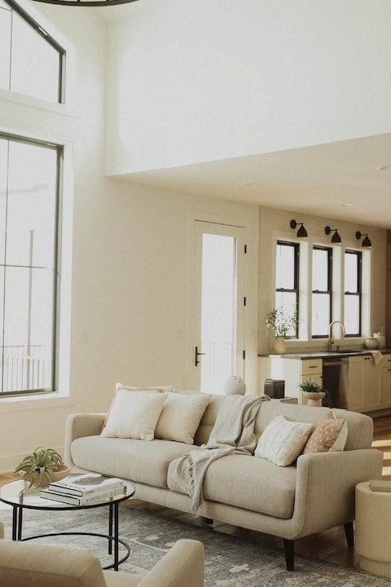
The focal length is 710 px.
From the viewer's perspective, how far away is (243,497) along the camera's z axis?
388 cm

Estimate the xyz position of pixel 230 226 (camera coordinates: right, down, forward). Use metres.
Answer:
(0.39, -0.74, 7.79)

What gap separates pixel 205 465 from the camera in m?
4.12

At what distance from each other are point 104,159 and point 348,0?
8.87 feet

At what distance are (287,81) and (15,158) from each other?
240 cm

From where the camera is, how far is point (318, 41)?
4.97 meters

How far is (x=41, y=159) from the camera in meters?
6.22

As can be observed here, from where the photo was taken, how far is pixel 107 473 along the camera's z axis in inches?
184

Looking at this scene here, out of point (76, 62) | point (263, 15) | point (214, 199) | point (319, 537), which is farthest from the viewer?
point (214, 199)

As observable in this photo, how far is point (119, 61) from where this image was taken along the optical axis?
6.51 m

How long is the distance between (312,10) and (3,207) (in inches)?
114

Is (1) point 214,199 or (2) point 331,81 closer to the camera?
(2) point 331,81

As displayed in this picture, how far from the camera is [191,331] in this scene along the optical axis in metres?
7.33

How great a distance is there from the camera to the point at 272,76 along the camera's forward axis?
5268 mm

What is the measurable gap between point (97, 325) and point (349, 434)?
299 centimetres

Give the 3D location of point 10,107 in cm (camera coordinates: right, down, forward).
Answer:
(-151, -152, 578)

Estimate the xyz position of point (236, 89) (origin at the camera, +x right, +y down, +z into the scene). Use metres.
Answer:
(0.32, -1.60, 5.52)

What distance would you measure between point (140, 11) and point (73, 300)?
2659 millimetres

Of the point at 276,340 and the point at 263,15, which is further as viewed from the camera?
the point at 276,340

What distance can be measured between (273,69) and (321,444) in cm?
283

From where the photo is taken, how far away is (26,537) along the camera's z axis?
13.5 feet

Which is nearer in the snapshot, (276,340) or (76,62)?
(76,62)

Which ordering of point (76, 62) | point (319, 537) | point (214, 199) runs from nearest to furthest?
point (319, 537) < point (76, 62) < point (214, 199)
